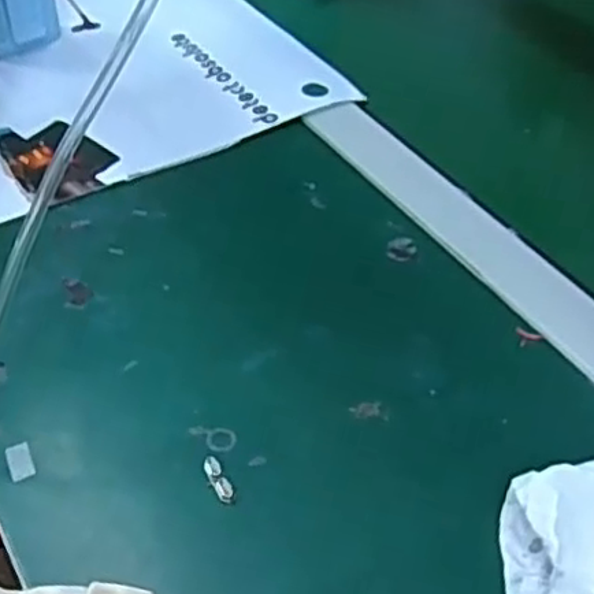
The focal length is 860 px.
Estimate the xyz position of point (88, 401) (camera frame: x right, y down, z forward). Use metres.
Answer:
(-0.109, 0.055, 0.434)

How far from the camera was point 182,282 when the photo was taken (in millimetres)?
499

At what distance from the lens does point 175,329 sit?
0.47 meters

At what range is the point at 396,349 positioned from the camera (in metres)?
0.46

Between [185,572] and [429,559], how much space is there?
10.7 cm

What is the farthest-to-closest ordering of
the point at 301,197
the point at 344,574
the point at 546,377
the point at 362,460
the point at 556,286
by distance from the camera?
the point at 301,197, the point at 556,286, the point at 546,377, the point at 362,460, the point at 344,574

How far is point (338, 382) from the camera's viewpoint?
17.50 inches

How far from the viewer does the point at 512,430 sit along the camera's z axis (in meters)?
0.43

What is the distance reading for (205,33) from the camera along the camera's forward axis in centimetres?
70.9

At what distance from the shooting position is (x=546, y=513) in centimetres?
36.1

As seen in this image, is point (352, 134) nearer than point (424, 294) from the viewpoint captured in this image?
No

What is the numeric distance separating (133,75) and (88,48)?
2.52 inches

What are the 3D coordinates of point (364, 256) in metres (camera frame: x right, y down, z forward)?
(0.039, -0.023, 0.518)

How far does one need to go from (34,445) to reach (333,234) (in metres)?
0.22

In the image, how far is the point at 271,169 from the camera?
1.907ft

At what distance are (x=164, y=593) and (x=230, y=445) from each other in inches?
3.26

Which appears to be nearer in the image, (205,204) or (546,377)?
(546,377)

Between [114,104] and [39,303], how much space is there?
213mm

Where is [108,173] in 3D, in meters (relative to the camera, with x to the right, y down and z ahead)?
(-0.126, -0.081, 0.570)

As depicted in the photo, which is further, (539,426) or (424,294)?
(424,294)

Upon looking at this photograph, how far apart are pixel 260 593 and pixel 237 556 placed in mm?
20

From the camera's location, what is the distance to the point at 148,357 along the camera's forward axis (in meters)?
0.46

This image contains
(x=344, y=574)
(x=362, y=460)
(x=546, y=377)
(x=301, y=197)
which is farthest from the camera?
(x=301, y=197)
